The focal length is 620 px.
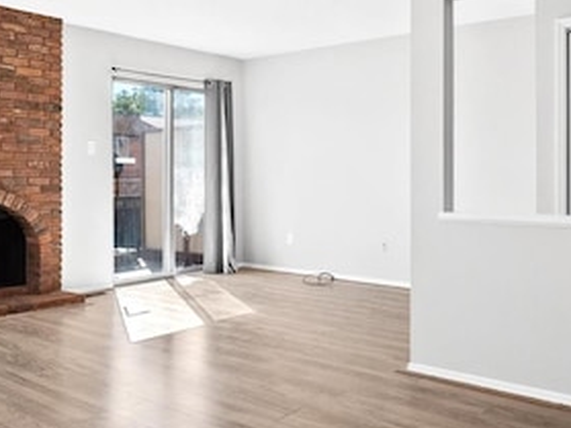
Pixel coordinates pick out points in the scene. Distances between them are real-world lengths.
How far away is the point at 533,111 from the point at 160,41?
156 inches

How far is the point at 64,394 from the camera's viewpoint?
338 centimetres

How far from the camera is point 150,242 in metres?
7.18

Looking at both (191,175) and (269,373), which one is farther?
(191,175)

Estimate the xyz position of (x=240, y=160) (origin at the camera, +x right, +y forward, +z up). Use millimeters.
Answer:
(-558, 8002, 689)

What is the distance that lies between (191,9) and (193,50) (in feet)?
5.98

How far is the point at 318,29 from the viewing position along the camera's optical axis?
6.20 metres

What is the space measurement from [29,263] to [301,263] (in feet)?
9.69

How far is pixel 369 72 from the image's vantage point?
6701 mm

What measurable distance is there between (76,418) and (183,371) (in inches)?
30.7

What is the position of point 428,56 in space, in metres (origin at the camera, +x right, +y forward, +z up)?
(0.83, 3.49, 0.91)

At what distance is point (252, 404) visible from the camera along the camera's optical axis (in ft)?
10.3

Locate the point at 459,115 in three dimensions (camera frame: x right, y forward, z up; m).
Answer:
(1.76, 6.14, 1.00)

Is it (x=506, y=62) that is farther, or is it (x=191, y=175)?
(x=191, y=175)

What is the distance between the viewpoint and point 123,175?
676 cm

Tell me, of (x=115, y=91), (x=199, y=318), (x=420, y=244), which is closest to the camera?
(x=420, y=244)

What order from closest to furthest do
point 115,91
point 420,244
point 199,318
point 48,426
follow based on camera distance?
point 48,426
point 420,244
point 199,318
point 115,91

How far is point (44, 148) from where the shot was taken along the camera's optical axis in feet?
19.2

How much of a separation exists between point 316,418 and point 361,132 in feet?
14.3

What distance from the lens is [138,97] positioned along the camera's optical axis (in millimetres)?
6888

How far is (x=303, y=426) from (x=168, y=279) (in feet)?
14.7

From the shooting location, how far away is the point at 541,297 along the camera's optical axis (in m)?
3.10
